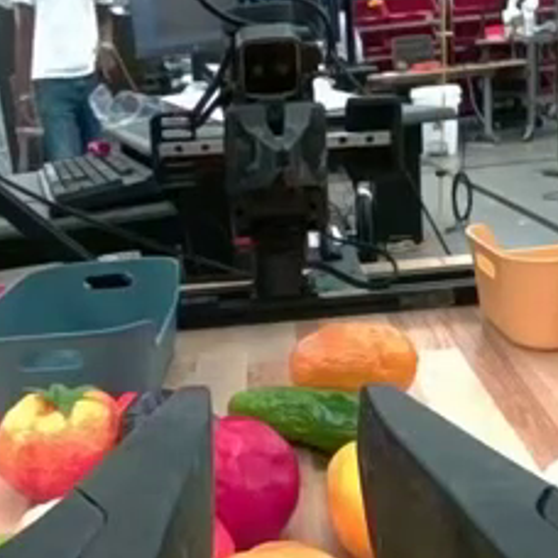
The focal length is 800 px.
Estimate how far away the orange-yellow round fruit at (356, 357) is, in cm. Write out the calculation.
Actual span ≈ 8.5 cm
Endpoints: (292, 357), (417, 357)
Span in the image = 417 - 292 = 125 px
Depth = focal length * actual span / span in the image = 800 * 8.5 / 125 = 54.4 cm
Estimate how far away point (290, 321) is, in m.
0.771
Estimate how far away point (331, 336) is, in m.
0.557
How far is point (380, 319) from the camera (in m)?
0.751
